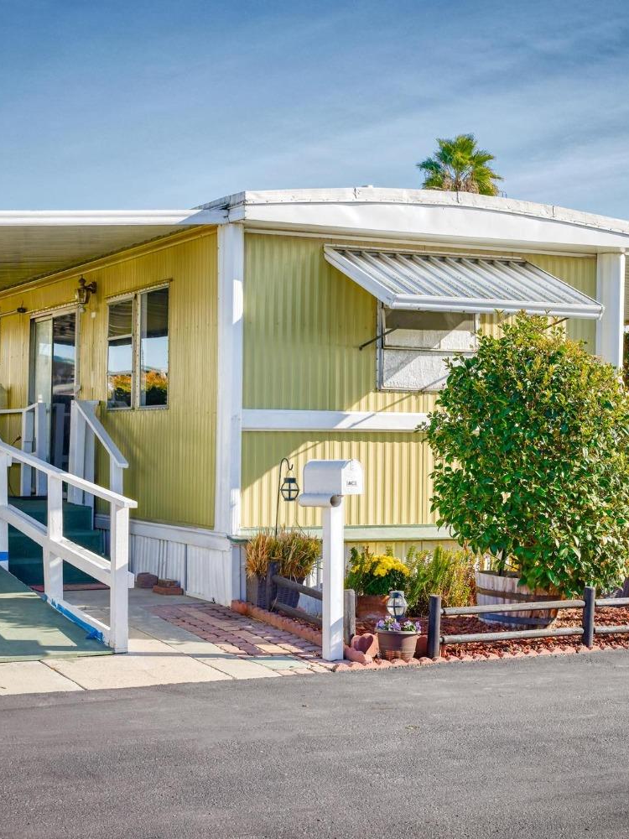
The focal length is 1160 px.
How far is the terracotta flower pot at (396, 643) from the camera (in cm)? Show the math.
Endpoints: (376, 634), (421, 634)
Actual size ~ 29.2 cm
Size in pixels = 421 - 376 = 45 px
Distance = focal length * actual size / size in pixels = 1160 * 29.2 / 45 = 752.7 cm
